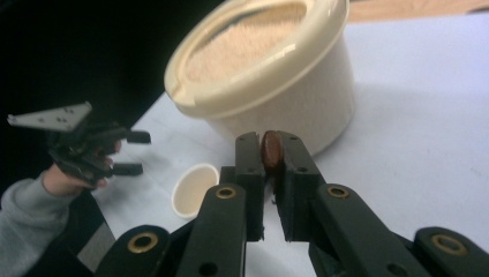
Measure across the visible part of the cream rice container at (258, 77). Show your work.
True size ≈ 19.8 cm
Opposite edges: (165, 77), (352, 77)
Apparent size = 352 − 165 = 187 px
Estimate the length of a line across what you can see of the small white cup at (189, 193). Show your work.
True size ≈ 6.3 cm
Opposite edges: (176, 214), (209, 164)
Apparent size = √((209 − 176)² + (214 − 164)²) = 60 px
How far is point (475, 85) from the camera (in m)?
0.25
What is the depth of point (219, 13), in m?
0.32
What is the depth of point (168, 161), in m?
0.45
